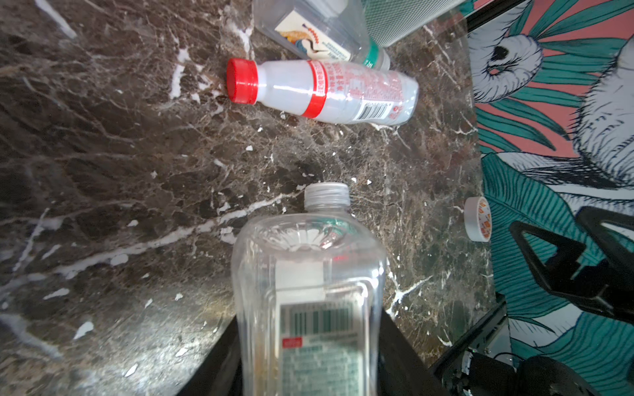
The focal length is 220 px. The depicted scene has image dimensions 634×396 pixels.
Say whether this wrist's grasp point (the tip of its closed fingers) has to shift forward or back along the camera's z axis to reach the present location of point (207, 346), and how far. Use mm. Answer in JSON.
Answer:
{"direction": "forward", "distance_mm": 63}

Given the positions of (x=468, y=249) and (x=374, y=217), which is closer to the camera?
(x=374, y=217)

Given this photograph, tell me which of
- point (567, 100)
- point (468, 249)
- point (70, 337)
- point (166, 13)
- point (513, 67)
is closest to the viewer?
point (70, 337)

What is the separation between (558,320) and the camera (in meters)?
0.515

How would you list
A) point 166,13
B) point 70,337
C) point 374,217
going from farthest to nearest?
point 374,217 > point 166,13 > point 70,337

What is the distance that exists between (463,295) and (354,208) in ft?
1.117

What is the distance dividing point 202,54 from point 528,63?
0.778 meters

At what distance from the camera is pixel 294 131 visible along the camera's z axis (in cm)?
22.2

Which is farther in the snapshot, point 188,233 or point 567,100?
point 567,100

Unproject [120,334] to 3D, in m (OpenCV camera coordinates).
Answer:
(-0.112, 0.079, 0.131)

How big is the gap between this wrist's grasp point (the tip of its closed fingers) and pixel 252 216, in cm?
10.9

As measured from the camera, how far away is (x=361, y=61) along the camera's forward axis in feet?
0.776

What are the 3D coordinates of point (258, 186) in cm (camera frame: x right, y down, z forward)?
(-4.5, -0.4, 19.3)

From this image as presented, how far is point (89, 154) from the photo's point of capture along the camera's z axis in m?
0.130

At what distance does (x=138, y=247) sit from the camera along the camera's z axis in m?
0.140

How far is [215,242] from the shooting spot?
0.168m

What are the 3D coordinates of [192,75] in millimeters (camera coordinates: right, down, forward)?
(-90, -82, 169)

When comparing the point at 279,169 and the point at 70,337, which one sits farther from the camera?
the point at 279,169

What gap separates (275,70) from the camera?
0.174 m

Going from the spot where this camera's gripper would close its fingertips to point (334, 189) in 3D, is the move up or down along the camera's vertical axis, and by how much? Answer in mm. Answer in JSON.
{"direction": "up", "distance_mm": 52}

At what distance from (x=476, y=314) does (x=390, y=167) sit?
0.384 meters

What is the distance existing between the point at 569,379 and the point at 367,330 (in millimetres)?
436

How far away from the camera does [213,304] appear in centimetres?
16.3

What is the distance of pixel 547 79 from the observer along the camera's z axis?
1.762 feet

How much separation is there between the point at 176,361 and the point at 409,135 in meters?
0.382

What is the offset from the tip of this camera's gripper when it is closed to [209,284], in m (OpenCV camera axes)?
(-0.073, 0.013, 0.068)

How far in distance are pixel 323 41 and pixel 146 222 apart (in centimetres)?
19.5
